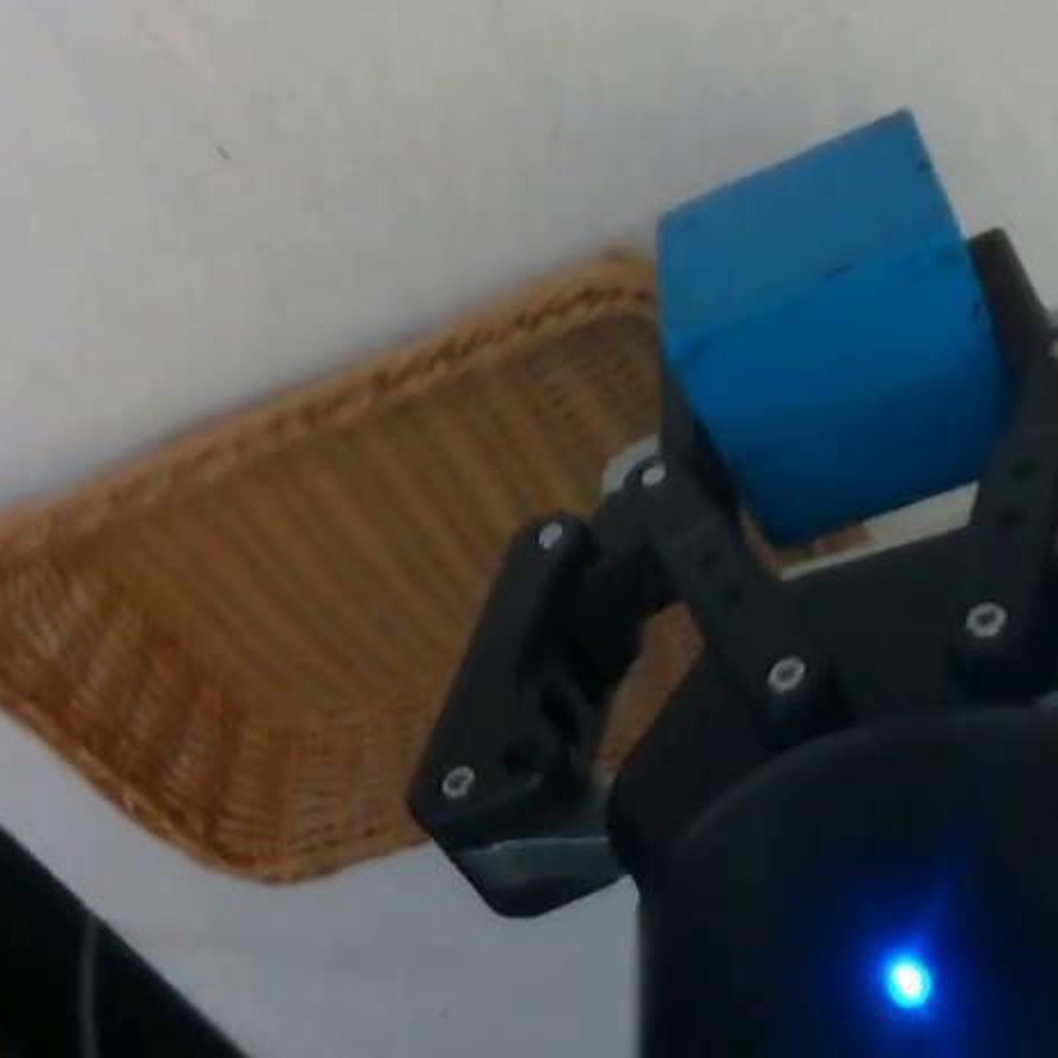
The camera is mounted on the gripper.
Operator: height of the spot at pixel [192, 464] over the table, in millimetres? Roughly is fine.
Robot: 62
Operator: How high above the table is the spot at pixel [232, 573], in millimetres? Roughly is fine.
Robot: 16
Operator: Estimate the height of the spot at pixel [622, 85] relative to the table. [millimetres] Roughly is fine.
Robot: 0
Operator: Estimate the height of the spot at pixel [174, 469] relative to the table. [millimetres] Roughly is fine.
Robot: 62
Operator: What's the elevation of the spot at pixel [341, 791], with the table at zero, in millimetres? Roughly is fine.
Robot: 33
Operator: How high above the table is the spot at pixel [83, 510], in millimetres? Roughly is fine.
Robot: 62
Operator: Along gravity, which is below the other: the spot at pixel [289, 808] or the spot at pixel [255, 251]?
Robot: spot at pixel [255, 251]
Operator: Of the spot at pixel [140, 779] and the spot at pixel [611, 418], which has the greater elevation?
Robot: spot at pixel [140, 779]
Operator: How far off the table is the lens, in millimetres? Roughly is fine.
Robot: 389
